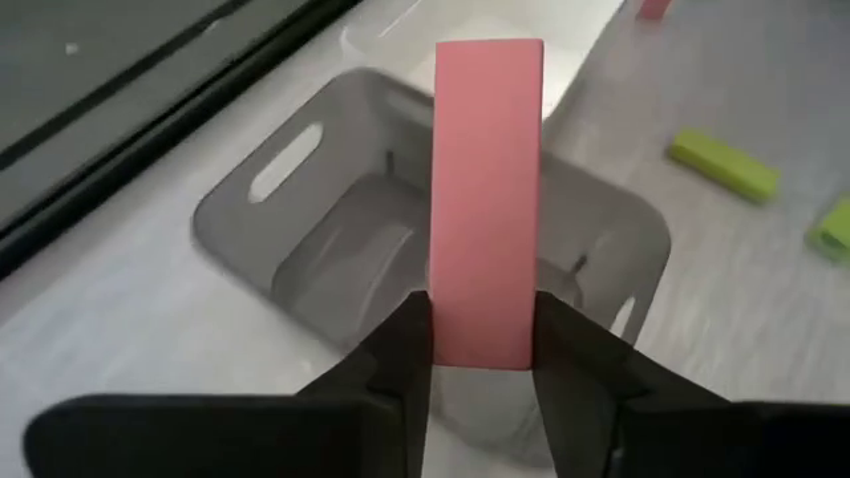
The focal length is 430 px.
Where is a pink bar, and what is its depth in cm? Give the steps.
Location: (488, 97)
Endpoints: (479, 366), (490, 40)
Size in pixels = √((490 - 479)² + (366 - 40)²) = 326 px
True size ≈ 7.5 cm
Depth = focal length × true size / size in pixels = 430 × 7.5 / 326 = 9.9 cm
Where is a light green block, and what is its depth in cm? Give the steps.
Location: (724, 163)
Endpoints: (717, 180), (734, 149)
Size in pixels = √((734 - 717)² + (180 - 149)²) = 35 px
True size ≈ 2.7 cm
Depth = focal length × true size / size in pixels = 430 × 2.7 / 35 = 33.2 cm
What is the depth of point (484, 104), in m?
0.10
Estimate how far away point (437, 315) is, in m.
0.10
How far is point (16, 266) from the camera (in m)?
0.27
